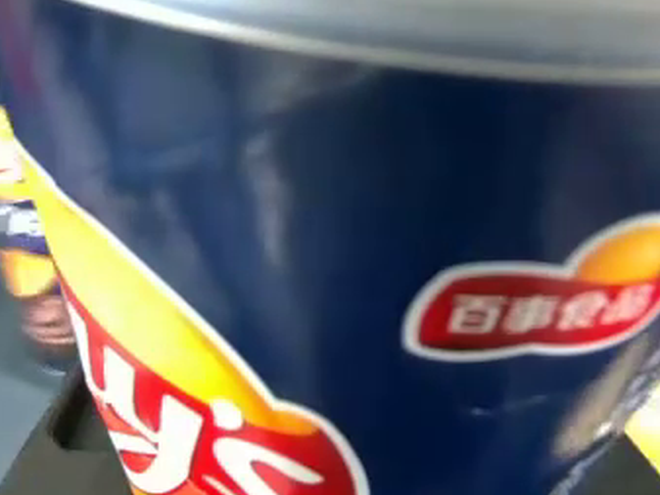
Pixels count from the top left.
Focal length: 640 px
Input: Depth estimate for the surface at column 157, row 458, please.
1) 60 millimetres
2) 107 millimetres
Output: 1
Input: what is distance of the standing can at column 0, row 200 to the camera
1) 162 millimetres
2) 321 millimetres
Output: 2
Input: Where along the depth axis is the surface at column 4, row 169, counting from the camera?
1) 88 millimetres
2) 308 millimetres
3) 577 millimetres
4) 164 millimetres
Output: 2
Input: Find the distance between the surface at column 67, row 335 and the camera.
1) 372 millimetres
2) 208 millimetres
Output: 1
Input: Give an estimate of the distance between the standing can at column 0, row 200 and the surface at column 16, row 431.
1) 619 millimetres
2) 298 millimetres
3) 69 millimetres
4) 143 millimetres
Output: 4
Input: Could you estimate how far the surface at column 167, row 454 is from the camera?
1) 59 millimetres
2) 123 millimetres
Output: 1
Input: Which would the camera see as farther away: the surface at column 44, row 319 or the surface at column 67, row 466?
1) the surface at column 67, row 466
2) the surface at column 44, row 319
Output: 2
